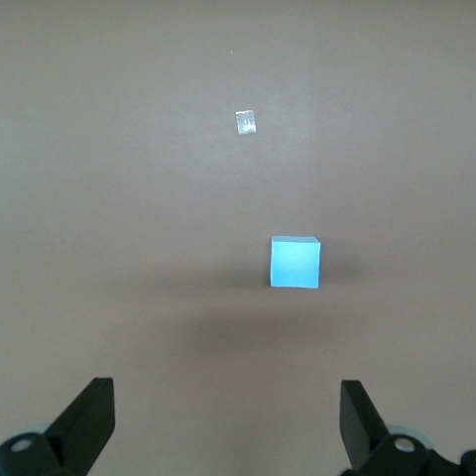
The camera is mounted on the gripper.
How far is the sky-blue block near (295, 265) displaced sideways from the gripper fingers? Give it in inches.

2.5 inches to the right

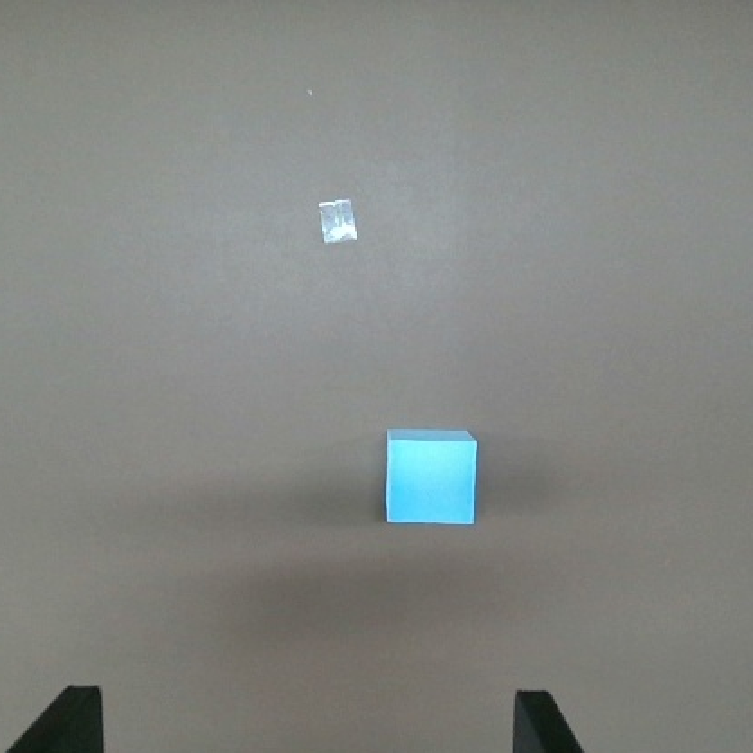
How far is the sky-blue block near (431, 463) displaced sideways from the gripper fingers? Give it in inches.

2.5 inches to the right

